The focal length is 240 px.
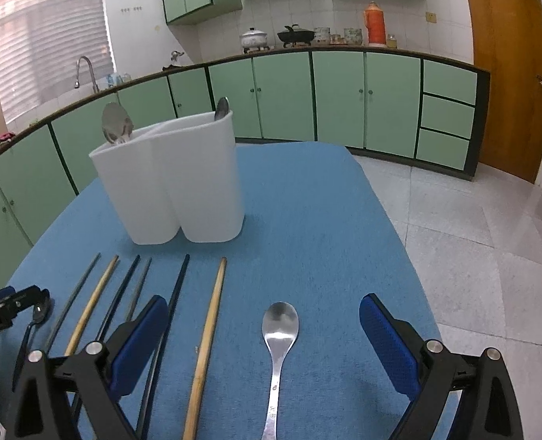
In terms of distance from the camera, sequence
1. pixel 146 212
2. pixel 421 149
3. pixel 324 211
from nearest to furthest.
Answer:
pixel 146 212 < pixel 324 211 < pixel 421 149

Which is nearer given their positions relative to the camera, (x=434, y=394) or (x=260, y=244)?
(x=434, y=394)

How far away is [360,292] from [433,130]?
5.191 ft

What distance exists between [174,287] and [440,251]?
104.1cm

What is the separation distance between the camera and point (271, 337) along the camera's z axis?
157 millimetres

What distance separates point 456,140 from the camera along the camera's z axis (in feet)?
3.859

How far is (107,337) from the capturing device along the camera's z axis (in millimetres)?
158

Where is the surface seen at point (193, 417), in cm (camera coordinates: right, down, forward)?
(-4.8, 12.3, 10.8)

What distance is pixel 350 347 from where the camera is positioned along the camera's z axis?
14.6 cm

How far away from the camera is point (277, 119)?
5.925ft

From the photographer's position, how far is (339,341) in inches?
5.93

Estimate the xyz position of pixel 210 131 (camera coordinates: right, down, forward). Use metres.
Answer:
(-0.048, -0.071, 0.181)

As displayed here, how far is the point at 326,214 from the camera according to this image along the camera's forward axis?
0.885 feet

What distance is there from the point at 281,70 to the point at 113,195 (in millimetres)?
1706

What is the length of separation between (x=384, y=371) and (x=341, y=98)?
1.670 metres

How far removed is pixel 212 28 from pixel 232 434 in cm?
301.3

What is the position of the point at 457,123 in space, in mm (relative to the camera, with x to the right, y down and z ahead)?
(1189, -623, 1107)

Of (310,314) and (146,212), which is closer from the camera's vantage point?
(310,314)

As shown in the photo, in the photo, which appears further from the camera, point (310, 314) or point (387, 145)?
point (387, 145)

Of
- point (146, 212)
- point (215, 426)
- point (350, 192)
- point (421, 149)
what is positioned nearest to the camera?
point (215, 426)

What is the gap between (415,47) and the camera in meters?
1.307

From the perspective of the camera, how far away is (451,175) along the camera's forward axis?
4.338 feet

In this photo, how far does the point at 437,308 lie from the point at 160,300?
882mm
